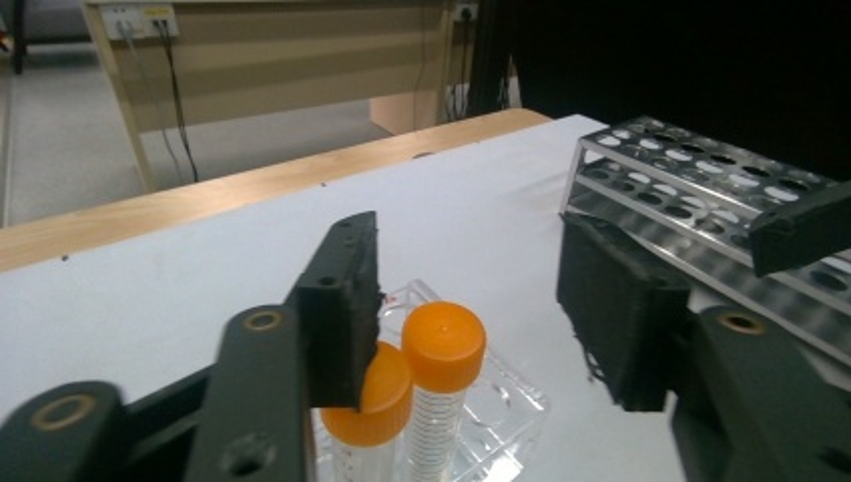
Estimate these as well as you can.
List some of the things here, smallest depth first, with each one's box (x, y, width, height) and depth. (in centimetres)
1. orange-capped tube: [321, 341, 90, 141], 9.3 cm
2. metal test tube rack: [560, 116, 291, 252], 32.1 cm

